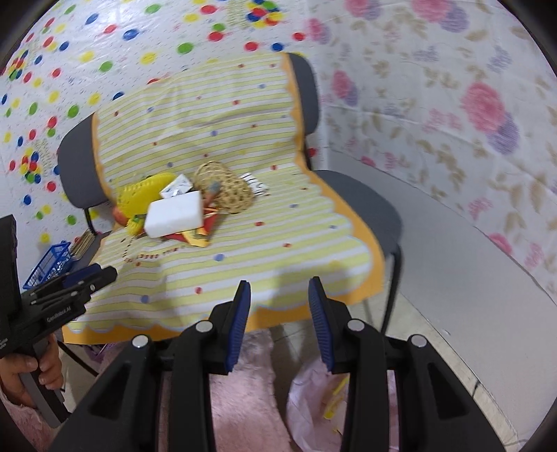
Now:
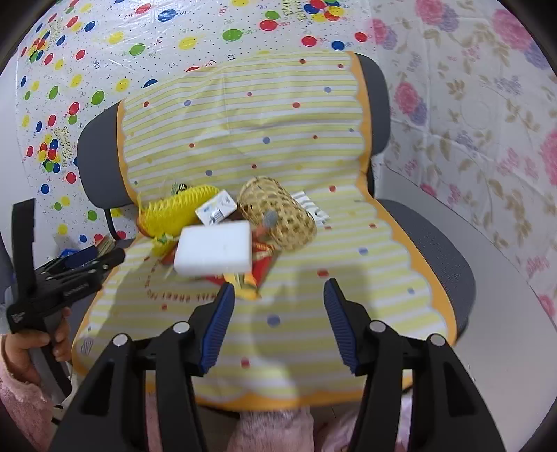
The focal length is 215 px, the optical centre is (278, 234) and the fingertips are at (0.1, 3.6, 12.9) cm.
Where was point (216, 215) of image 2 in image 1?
[176, 194]
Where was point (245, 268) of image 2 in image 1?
[198, 225]
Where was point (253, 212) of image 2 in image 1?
[205, 188]
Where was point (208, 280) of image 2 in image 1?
[171, 238]
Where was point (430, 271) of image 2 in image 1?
[352, 212]
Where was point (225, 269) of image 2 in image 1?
[183, 228]
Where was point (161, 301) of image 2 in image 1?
[136, 261]
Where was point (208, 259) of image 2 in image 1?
[169, 220]
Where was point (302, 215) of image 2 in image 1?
[240, 183]
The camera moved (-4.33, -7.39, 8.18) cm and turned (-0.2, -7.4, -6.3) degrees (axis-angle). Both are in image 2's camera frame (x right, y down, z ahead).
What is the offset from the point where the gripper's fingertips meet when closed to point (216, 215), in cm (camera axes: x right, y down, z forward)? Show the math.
Same point in image 1: (176, 194)
Lens distortion: too large to triangulate
Depth by eye ≈ 35.3 cm
Right of the camera ≈ -10.4 cm
Down from the camera ≈ -3.4 cm
Offset = (right, down, depth) - fingertips = (-10.4, -3.4, 35.3) - (0.1, 3.6, 12.9) = (-10.5, -7.0, 22.4) cm
If I closed now, would that point be between the fingertips? no
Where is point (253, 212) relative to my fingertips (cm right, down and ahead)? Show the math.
Same point in image 1: (205, 188)
Lens distortion: too large to triangulate
Depth by eye ≈ 34.9 cm
Right of the camera ≈ -3.9 cm
Down from the camera ≈ -3.6 cm
Offset = (right, down, depth) - fingertips = (-3.9, -3.6, 34.9) - (0.1, 3.6, 12.9) = (-4.0, -7.2, 22.0) cm
If I closed now, would that point be between the fingertips? no
